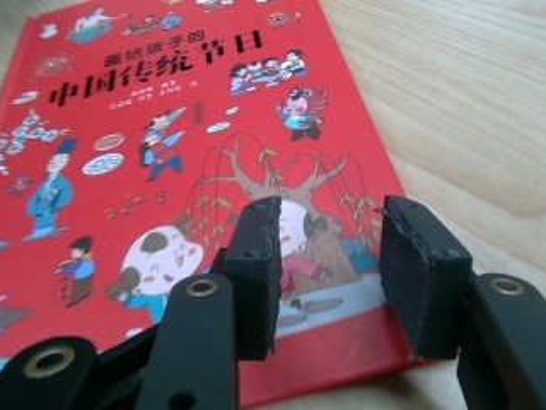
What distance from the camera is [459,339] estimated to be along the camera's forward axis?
68 mm

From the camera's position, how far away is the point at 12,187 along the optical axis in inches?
6.42

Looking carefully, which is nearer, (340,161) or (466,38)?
(340,161)

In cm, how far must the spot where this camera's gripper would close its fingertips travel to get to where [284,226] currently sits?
1.8

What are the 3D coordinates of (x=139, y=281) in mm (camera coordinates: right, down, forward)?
(-44, 25, 125)

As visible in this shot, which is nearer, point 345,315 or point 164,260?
point 345,315

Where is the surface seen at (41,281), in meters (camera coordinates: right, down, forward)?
(-0.080, 0.026, 0.134)

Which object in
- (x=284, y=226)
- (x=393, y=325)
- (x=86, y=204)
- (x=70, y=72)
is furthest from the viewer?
(x=70, y=72)

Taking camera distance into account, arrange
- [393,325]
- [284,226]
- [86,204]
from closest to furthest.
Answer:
[393,325] < [284,226] < [86,204]

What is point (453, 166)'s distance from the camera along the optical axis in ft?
0.44

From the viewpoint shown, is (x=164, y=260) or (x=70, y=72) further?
(x=70, y=72)

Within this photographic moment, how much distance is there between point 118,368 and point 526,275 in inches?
4.45

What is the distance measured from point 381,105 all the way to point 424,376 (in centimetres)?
10.8

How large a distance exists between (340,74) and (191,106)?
0.216 feet

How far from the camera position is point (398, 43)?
0.577ft

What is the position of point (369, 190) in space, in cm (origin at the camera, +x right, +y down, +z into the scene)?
(3.3, -0.5, 12.3)

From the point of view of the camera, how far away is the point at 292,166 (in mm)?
136

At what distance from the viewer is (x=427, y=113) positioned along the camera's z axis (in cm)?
15.0

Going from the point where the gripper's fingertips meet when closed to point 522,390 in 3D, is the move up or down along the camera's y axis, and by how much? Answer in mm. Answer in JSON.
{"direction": "down", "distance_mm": 16}

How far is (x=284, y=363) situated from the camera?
10.1 centimetres

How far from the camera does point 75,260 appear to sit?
0.442 ft

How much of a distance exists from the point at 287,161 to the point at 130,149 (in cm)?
6.9

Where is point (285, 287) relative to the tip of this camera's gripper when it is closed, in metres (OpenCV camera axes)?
(-0.013, 0.016, 0.001)

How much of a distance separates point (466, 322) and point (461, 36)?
0.15 meters

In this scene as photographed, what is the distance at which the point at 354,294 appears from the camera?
10.6 centimetres

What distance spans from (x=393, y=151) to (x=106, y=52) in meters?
0.16

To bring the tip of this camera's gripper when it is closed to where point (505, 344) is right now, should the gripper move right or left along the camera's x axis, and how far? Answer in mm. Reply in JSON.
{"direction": "right", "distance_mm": 17}
